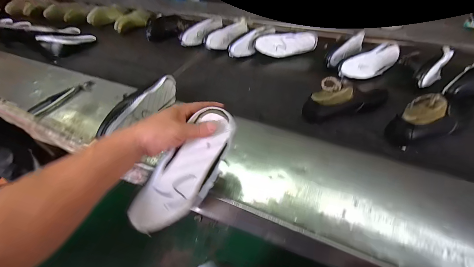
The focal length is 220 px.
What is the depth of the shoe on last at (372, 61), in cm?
75.2
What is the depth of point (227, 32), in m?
0.950
